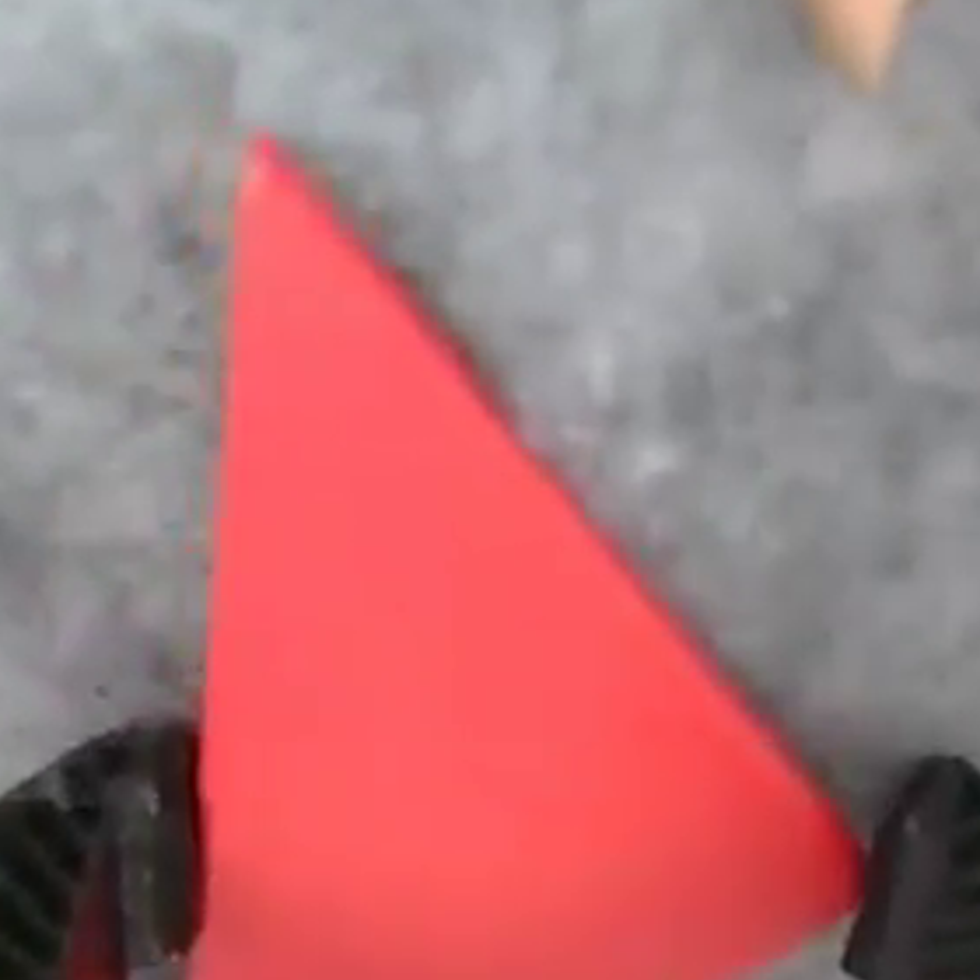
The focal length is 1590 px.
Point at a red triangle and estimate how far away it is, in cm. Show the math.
Position in the image: (502, 817)
Endpoints: (203, 726), (797, 766)
Apparent size = √((797 − 203)² + (766 − 726)²) = 595 px
Actual size ≈ 4.9 cm
Distance from the camera = focal length × actual size ÷ apparent size = 1590 × 4.9 ÷ 595 = 13.1 cm
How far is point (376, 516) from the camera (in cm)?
11.7
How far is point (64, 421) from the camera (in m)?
0.116
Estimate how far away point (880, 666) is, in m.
0.129
